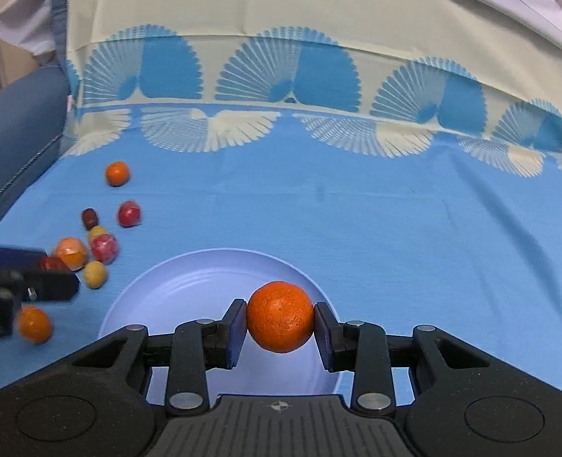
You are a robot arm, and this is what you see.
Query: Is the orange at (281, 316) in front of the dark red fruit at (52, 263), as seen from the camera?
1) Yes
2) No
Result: 1
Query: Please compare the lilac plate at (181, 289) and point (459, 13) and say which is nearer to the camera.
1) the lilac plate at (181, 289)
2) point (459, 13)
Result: 1
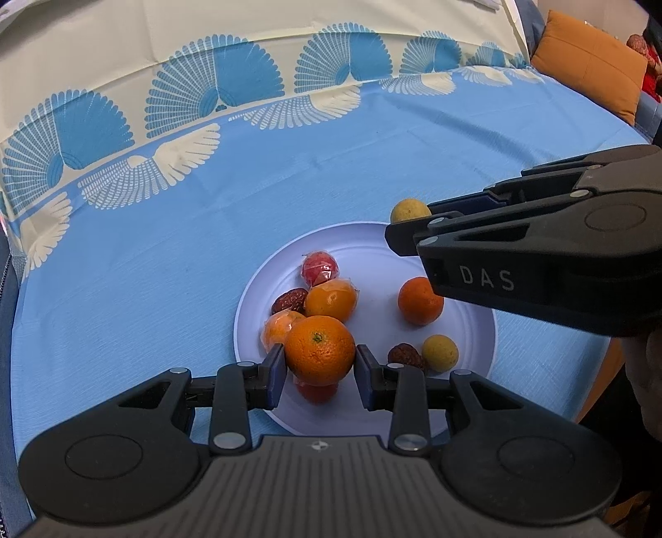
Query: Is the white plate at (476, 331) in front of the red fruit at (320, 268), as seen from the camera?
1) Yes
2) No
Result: 1
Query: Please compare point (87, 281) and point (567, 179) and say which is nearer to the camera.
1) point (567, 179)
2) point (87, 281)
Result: 1
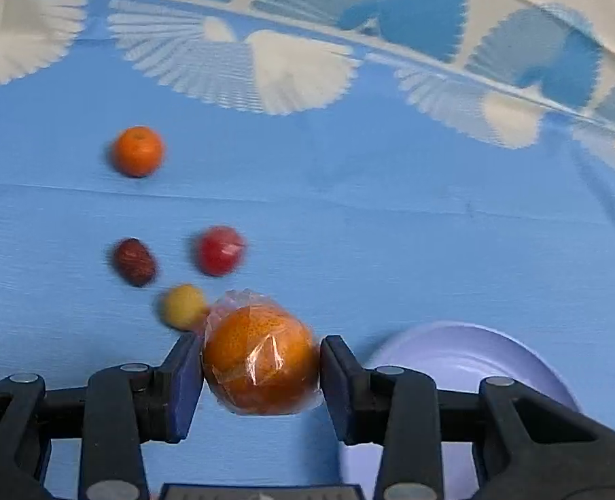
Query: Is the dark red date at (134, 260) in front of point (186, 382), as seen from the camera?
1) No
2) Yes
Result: 1
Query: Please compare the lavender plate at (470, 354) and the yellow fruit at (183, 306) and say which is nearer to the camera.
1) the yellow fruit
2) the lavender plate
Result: 1
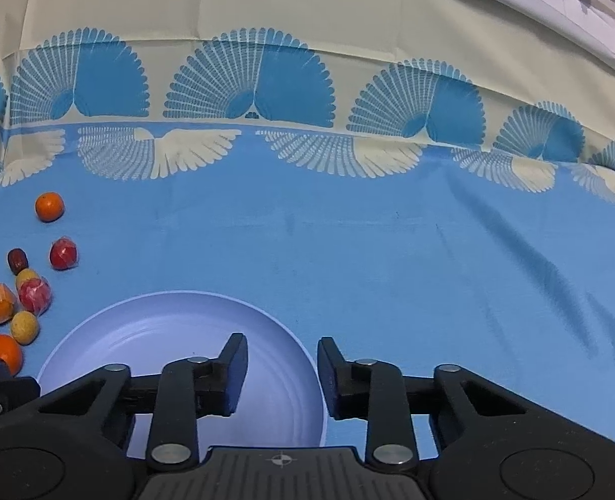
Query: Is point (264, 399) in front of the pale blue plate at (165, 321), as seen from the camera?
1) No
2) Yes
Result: 2
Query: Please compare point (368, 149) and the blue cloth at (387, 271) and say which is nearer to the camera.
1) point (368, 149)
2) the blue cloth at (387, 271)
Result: 2
